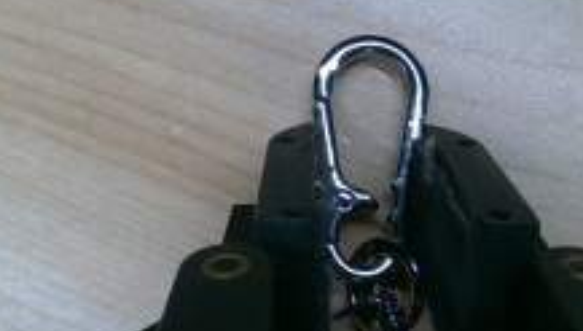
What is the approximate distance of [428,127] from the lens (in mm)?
106

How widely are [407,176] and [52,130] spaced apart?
0.069 metres

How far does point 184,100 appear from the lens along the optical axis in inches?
4.52

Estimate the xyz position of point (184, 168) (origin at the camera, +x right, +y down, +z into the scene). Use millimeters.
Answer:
(-20, 0, 114)

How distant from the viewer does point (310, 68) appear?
0.114 metres

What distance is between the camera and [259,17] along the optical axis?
4.55 inches

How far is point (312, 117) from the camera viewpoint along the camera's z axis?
11.3 cm

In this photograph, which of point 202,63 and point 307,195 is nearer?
point 307,195

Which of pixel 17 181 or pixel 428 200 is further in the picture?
pixel 17 181

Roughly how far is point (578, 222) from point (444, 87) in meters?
0.036

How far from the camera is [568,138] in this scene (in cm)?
10.9

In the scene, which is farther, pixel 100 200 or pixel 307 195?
pixel 100 200

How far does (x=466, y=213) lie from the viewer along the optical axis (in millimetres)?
74

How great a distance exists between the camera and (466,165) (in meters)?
0.081

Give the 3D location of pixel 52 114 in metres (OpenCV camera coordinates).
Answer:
(-0.047, -0.010, 0.116)

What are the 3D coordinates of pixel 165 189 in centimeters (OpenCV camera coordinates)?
(-2.4, 0.5, 11.3)

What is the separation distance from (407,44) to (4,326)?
0.094m

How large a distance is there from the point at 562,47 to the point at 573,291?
0.064 metres

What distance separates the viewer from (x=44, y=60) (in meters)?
0.118

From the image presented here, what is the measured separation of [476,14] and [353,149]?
0.124 feet
